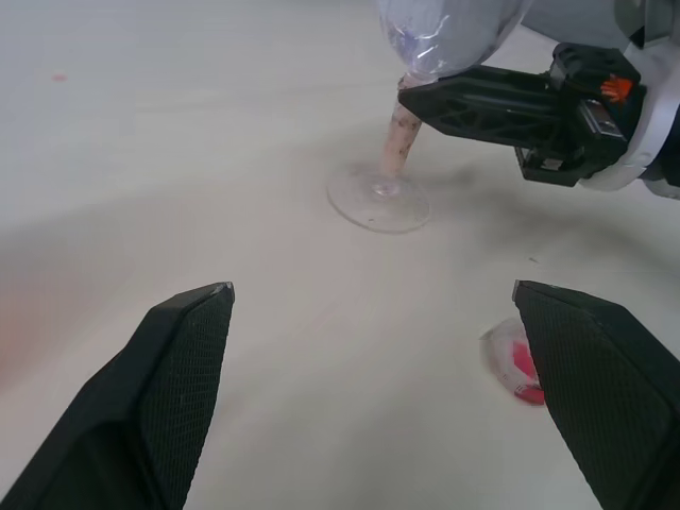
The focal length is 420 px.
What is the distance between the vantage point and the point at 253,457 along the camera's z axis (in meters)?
0.126

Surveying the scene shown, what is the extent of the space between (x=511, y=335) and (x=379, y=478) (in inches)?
3.83

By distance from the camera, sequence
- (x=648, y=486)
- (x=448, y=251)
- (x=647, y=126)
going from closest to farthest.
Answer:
(x=648, y=486), (x=647, y=126), (x=448, y=251)

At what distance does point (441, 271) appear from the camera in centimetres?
22.1

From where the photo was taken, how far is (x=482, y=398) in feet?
0.564

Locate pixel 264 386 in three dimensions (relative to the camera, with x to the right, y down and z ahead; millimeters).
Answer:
(-27, 47, 152)

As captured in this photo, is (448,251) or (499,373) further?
(448,251)

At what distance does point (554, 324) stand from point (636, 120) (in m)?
0.153

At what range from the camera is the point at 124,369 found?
0.064 m

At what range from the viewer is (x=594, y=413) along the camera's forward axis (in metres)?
0.072

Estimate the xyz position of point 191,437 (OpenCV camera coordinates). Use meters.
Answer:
(-0.026, 0.032, 0.074)

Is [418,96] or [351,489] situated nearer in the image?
[351,489]

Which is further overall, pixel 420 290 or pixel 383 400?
pixel 420 290

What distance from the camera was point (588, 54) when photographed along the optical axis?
19.2 cm

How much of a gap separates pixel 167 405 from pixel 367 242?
6.67 inches

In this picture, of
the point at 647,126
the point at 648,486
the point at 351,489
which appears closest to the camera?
the point at 648,486

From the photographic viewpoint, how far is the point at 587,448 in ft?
0.241

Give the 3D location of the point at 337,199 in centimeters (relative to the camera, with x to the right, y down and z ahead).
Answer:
(-0.1, -3.5, 24.8)

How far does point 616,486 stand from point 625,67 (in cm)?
19.1

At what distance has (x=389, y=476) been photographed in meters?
0.138

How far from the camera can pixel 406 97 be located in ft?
0.658

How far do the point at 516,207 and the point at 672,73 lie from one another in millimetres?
115

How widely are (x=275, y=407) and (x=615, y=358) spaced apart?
0.110 meters
